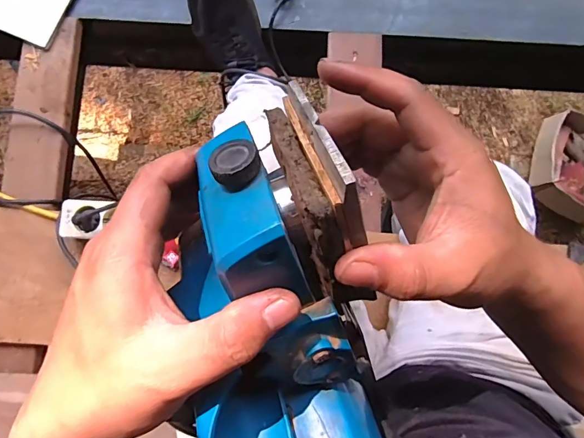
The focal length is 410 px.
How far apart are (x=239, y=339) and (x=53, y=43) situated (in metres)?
0.72

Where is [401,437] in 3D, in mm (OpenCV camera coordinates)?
(73, 143, 291)

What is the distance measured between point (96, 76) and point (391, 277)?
1796 millimetres

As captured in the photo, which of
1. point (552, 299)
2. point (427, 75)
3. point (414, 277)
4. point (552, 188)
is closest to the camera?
point (414, 277)

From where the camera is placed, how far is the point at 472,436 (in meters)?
0.29

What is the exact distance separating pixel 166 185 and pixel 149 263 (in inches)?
1.44

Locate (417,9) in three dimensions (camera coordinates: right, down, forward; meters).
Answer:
(0.213, -0.357, 0.663)

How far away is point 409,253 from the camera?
171 millimetres

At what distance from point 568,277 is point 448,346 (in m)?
0.24

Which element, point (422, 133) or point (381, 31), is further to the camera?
point (381, 31)

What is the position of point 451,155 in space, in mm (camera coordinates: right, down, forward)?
(73, -30, 186)

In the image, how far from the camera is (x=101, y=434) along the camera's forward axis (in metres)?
0.18

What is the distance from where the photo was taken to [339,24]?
25.57 inches

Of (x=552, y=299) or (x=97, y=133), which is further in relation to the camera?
(x=97, y=133)

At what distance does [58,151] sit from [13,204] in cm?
10.1

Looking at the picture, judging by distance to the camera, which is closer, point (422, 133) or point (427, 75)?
point (422, 133)

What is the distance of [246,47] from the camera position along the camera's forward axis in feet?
2.08

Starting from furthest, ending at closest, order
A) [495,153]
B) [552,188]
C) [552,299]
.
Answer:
[495,153] → [552,188] → [552,299]

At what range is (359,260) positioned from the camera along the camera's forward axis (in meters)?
0.17

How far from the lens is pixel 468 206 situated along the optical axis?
186 mm

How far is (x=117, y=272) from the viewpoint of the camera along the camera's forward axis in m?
0.18

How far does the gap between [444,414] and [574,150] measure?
1701 mm

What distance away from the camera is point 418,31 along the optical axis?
26.27 inches
